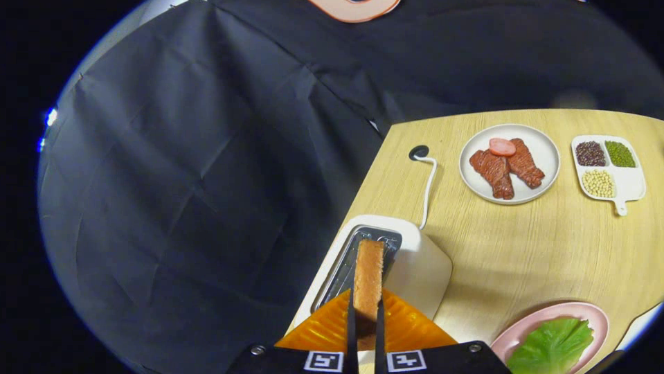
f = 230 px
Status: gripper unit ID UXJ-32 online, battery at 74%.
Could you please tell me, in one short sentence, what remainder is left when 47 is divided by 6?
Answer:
The remainder is 5.
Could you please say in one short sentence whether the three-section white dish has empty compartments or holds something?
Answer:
The dish holds beans or grains in its compartments.
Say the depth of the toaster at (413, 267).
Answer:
about 20.7 cm
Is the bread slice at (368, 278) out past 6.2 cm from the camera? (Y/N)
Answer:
Y
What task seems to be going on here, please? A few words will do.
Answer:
Handling bread at a toaster
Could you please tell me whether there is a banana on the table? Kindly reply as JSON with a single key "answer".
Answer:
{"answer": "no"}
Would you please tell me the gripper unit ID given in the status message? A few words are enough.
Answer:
Unit ID UXJ-32
